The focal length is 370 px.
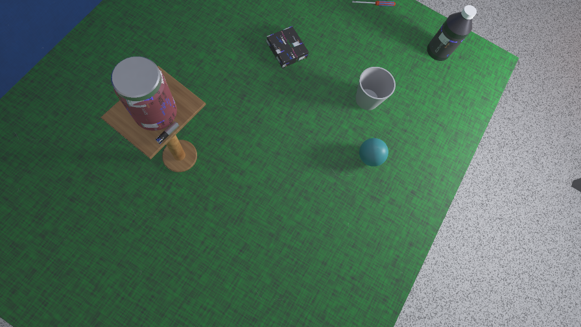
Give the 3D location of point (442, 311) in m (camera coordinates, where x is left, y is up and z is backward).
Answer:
(-0.622, -0.604, -1.520)

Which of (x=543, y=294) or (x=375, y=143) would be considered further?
(x=543, y=294)

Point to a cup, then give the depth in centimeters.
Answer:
(374, 87), 93.9 centimeters

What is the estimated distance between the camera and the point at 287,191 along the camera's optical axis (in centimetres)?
85.3

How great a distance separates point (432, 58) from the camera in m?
1.007

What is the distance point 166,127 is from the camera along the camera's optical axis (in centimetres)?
61.8

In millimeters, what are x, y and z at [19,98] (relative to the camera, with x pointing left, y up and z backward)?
(626, 151, -858)

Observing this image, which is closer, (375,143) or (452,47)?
(375,143)

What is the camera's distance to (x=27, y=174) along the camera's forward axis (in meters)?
0.807

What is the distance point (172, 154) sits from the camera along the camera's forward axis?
33.23 inches

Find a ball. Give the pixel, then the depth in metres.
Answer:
(373, 152), 0.835 metres

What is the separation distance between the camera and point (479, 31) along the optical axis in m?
1.987

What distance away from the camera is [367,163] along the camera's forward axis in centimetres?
85.8

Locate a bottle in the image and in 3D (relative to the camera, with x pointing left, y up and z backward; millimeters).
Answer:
[451,34], at (-395, 317, -909)

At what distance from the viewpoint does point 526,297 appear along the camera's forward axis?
1.571m

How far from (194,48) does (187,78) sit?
0.088 meters

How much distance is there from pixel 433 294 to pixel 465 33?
1.081 metres

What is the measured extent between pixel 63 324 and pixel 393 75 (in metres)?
0.935

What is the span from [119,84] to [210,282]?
17.74 inches

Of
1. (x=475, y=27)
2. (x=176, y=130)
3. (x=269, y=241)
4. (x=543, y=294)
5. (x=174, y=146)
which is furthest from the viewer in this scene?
(x=475, y=27)

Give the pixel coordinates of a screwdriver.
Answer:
(379, 3)
